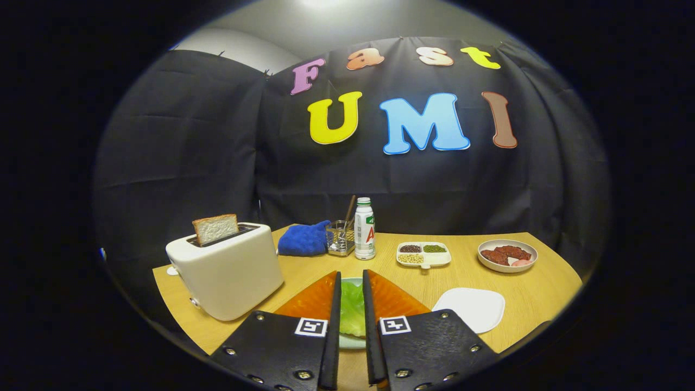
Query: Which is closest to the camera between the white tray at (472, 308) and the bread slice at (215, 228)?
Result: white tray
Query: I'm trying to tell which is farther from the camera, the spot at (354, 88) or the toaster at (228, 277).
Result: spot at (354, 88)
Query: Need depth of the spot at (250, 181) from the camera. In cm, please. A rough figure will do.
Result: 106
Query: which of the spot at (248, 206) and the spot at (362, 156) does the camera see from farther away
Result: spot at (248, 206)
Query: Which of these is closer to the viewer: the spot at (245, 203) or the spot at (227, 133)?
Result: spot at (227, 133)
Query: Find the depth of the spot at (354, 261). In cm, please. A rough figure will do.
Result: 49
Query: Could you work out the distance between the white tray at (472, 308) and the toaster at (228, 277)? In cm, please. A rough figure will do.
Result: 42
